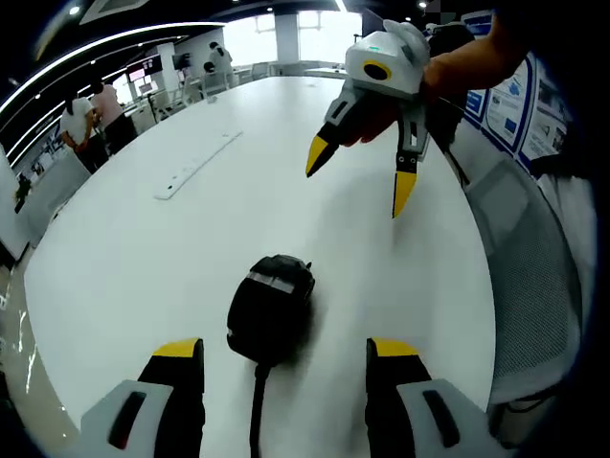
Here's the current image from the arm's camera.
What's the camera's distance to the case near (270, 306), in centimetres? 11.8 cm
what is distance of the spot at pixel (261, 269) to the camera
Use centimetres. 13.5 cm
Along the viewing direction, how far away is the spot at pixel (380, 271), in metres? 0.226 m
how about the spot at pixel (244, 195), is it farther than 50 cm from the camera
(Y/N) N
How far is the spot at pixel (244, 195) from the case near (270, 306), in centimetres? 22.5 cm
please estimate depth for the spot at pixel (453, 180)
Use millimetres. 384 mm
